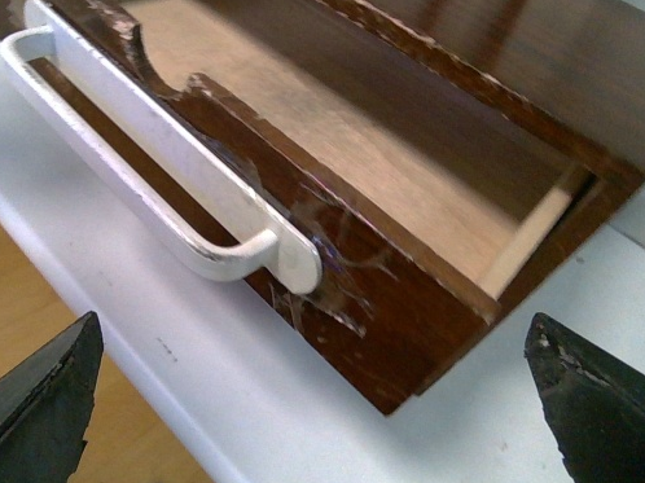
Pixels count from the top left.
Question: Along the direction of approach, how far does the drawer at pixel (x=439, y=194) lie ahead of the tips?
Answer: approx. 18.8 centimetres

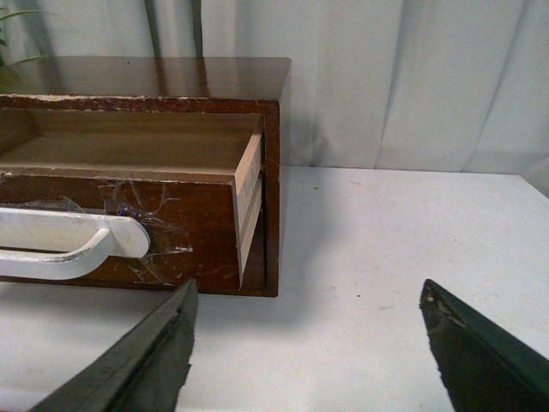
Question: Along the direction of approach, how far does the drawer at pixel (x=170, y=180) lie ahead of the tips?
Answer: approx. 8.9 centimetres

